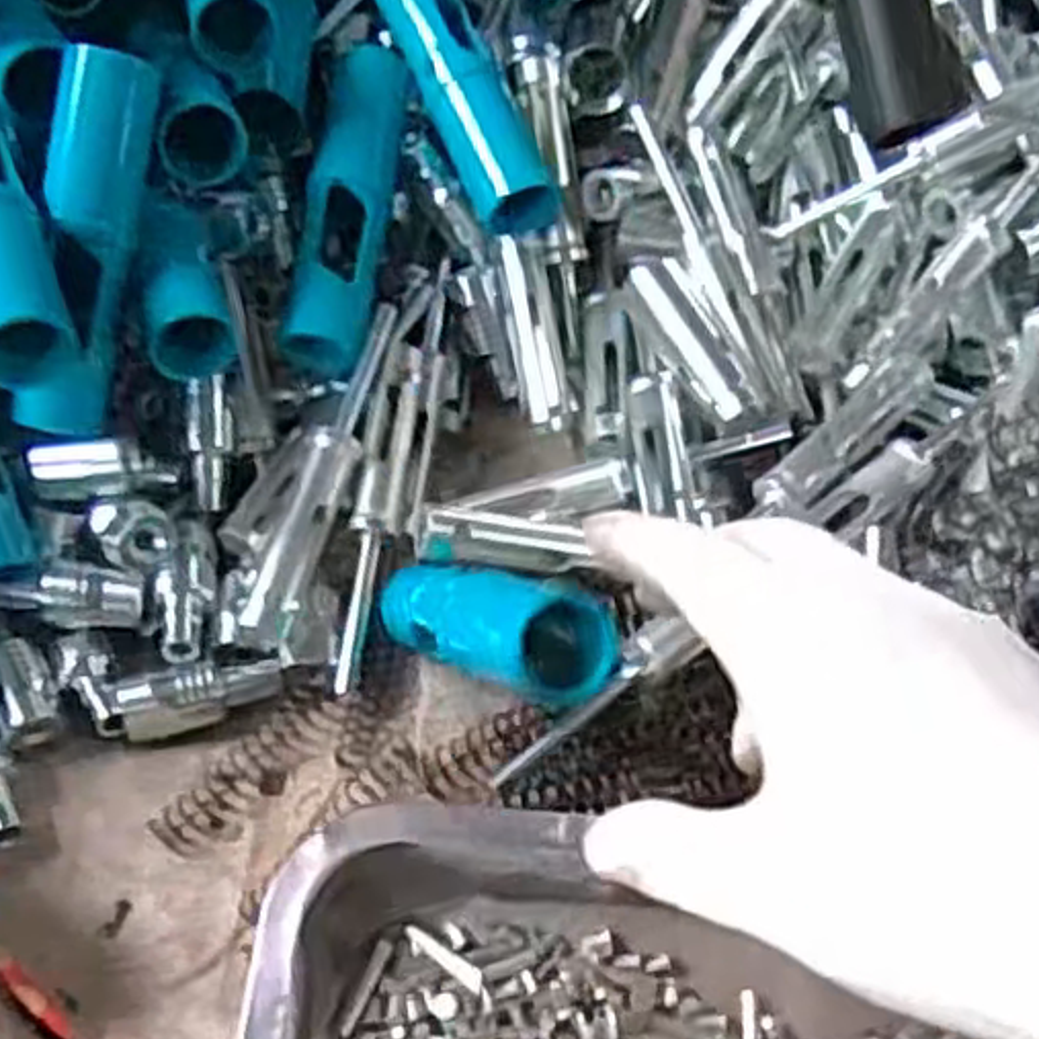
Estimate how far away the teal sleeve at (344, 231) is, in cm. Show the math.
Edges: (376, 43), (318, 376)
Physical span ~ 12.4 cm
Span in pixels = sqrt((376 - 318)**2 + (376 - 43)**2) = 338 px
Focal length ~ 1330 px
Distance = focal length * physical span / span in pixels = 1330 * 12.4 / 338 = 48.8 cm
